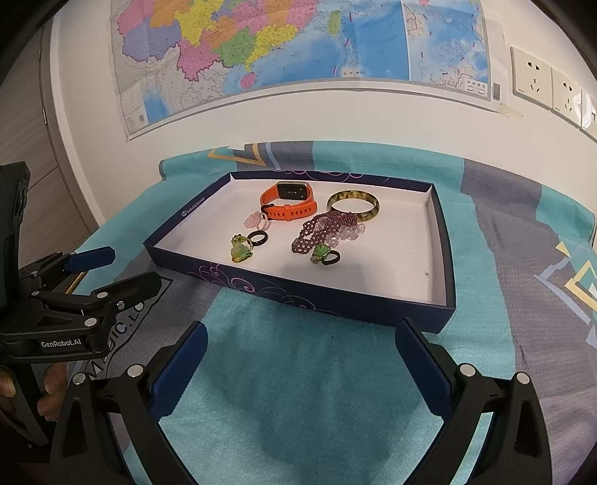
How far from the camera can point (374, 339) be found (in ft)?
0.460

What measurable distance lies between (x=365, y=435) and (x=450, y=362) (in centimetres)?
7.2

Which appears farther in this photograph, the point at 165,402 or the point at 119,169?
the point at 119,169

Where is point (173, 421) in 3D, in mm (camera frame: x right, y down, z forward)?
(-85, 118, 102)

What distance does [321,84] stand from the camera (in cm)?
31.1

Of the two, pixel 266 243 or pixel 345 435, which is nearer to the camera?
pixel 345 435

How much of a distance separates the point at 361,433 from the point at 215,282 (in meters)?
0.168

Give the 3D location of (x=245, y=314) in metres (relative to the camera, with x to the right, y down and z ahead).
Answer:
(-0.041, 0.056, 0.171)

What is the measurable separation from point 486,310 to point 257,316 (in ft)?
0.616

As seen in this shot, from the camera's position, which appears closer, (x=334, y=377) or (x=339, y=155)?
(x=334, y=377)

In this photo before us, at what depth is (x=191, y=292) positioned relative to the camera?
7.73 inches

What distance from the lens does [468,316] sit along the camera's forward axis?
13.7 centimetres

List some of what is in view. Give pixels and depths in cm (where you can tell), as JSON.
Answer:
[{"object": "pink flower ring", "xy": [255, 221]}, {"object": "purple bead bracelet", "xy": [324, 229]}, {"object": "mottled bangle", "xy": [353, 204]}, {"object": "orange watch", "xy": [289, 203]}, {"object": "shallow dark-blue box tray", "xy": [298, 299], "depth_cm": 16.2}]

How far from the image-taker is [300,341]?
0.487 feet

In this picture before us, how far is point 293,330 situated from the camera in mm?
156

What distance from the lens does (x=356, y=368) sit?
12.7 centimetres

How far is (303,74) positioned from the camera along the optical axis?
308mm

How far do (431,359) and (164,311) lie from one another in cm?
21.0
